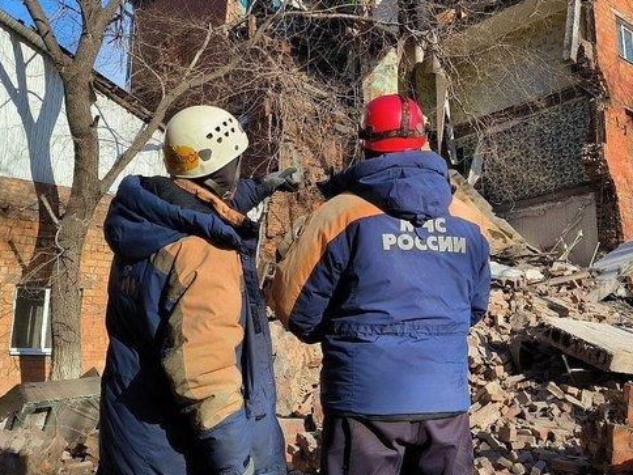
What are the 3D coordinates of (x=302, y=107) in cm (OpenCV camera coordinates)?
(-26, -249, 1280)

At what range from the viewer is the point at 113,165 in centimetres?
1048

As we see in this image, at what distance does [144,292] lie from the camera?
2127 millimetres

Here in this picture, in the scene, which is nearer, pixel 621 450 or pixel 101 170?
pixel 621 450

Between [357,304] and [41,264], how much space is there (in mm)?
8788

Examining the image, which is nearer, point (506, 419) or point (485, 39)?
point (506, 419)

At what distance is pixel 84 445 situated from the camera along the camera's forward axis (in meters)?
5.91

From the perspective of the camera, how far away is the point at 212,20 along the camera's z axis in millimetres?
16821

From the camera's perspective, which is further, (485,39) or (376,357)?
(485,39)

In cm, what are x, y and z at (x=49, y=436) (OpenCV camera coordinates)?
(-200, 149, 538)

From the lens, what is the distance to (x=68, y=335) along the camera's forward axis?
29.6 ft

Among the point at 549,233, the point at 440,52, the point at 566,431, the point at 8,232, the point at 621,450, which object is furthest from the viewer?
the point at 549,233

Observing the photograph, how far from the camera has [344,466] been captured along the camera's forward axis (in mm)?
2177

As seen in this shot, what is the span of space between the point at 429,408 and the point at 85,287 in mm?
9109

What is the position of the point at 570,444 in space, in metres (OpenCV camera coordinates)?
(1.99, 1.62, 5.21)

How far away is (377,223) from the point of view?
2.24 m

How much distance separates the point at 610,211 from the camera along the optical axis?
15296 mm

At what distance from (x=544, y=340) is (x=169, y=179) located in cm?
573

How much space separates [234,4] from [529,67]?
25.8 feet

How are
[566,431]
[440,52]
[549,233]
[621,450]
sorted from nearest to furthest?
1. [621,450]
2. [566,431]
3. [440,52]
4. [549,233]

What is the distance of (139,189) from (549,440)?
437cm

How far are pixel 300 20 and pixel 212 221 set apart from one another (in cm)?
1418

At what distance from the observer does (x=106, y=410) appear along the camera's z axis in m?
2.26
